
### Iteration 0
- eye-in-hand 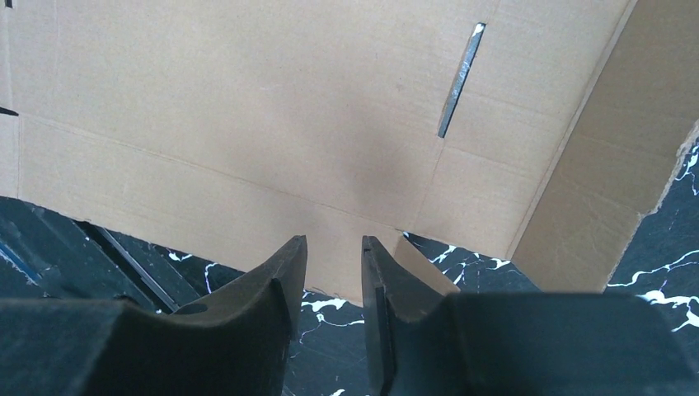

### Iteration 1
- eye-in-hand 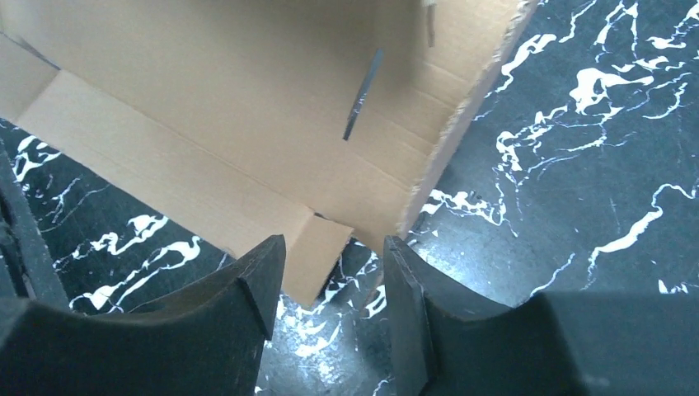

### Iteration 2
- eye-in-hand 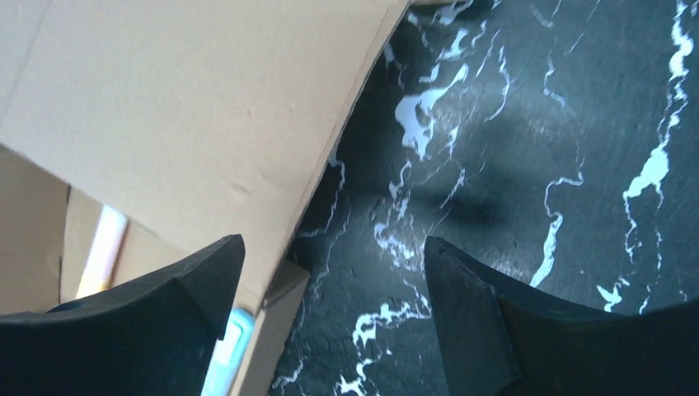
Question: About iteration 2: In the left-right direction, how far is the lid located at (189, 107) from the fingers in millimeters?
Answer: Left: 89mm

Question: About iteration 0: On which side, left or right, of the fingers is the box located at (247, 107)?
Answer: Left

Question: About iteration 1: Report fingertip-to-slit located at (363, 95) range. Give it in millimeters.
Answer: 107mm

